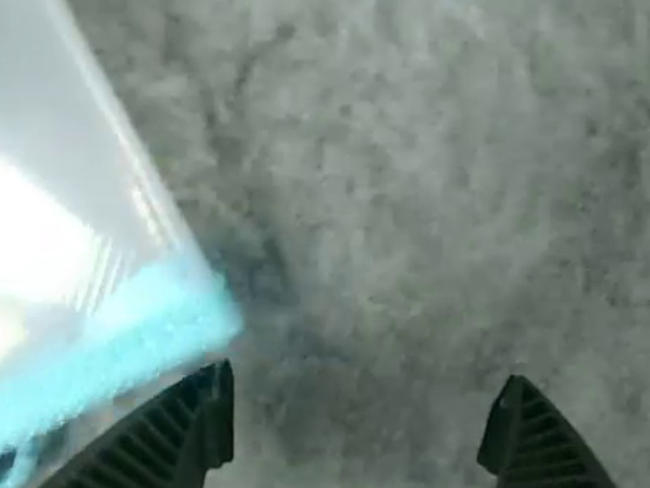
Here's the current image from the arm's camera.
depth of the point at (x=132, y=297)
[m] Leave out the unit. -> 0.135
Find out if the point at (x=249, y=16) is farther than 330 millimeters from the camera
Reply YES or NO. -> NO.
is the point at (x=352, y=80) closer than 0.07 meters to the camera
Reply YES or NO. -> NO.
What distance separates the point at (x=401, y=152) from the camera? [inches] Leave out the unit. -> 5.6
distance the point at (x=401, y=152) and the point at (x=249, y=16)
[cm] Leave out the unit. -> 4.3
